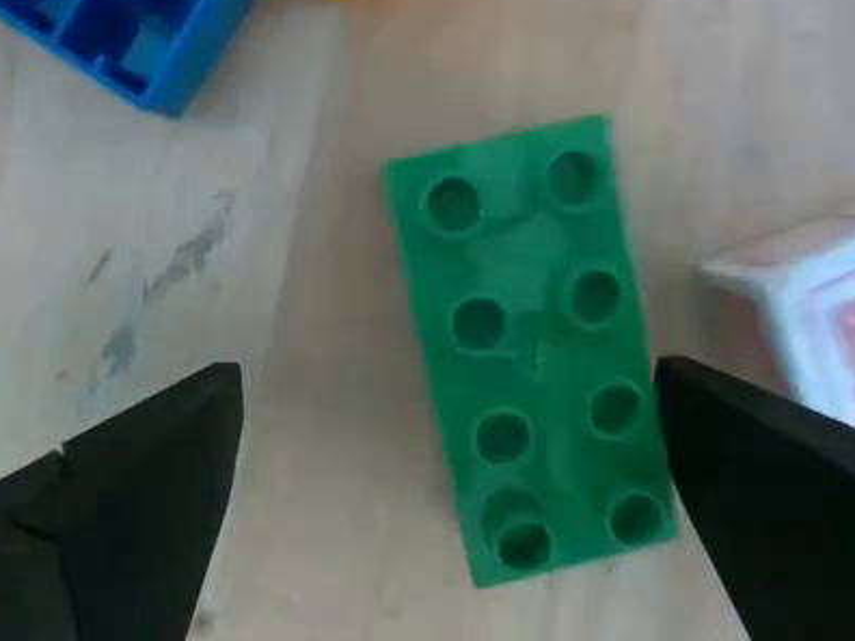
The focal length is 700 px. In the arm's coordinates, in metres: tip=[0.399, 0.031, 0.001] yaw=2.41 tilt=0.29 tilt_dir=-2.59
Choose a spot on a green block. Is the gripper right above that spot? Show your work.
Green block: at (506, 201)
Going straight down, the gripper lands at: (443, 381)
Offset right in the image: about 0.004 m
Offset up in the image: about 0.028 m
Image right, in the arm's axes = (cos(yaw), sin(yaw)) = (cos(2.41), sin(2.41)) = (-0.744, 0.668)
Image up, in the arm's axes = (-sin(yaw), cos(yaw)) = (-0.668, -0.744)
Move = offset right * image right + offset up * image up = 0.004 * (-0.744, 0.668) + 0.028 * (-0.668, -0.744) = (-0.022, -0.018) m
Target = tip + move = (0.399, 0.031) + (-0.022, -0.018) = (0.377, 0.013) m
Distance to move = sqrt((-0.022)^2 + (-0.018)^2) = 0.028 m
Lined up (within 0.02 m)? 0.028 >= 0.02, so no
